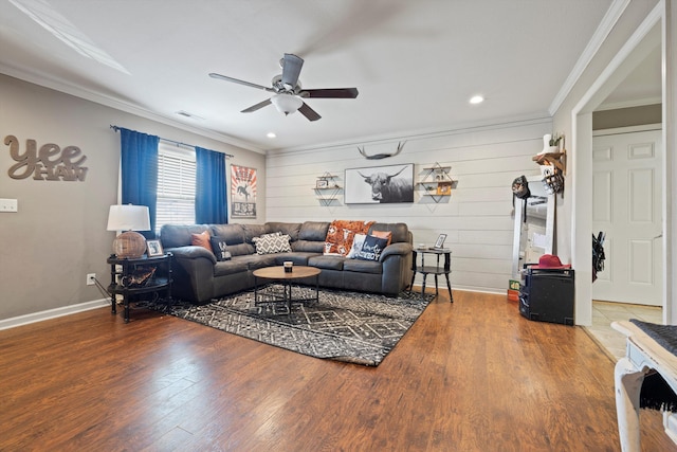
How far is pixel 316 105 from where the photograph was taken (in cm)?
370

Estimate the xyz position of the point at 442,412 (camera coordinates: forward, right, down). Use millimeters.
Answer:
(1540, 571, 1021)

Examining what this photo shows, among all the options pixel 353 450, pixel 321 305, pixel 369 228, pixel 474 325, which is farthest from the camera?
pixel 369 228

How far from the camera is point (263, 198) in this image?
19.7ft

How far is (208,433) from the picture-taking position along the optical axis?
4.54 feet

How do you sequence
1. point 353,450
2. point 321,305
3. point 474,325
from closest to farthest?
point 353,450, point 474,325, point 321,305

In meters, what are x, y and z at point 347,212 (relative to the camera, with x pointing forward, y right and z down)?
(5.23, 0.17, -0.26)

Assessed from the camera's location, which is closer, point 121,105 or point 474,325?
point 474,325

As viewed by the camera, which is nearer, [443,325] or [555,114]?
[443,325]

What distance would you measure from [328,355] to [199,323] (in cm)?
151

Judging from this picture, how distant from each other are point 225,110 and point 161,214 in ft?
5.90

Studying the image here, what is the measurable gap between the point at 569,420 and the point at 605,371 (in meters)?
0.82

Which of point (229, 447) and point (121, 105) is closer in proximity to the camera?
point (229, 447)

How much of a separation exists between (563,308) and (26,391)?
4348mm

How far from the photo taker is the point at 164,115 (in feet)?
13.2

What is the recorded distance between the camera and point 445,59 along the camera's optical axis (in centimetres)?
262

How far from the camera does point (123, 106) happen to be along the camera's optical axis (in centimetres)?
360

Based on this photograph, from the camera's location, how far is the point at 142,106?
3707 mm

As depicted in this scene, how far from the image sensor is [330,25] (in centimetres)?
215

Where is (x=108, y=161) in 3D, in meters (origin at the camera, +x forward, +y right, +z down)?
(3.51, -2.87, -0.81)

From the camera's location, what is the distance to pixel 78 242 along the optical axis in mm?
3250

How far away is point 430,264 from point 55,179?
491 centimetres

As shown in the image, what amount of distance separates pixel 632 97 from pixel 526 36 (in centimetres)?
213
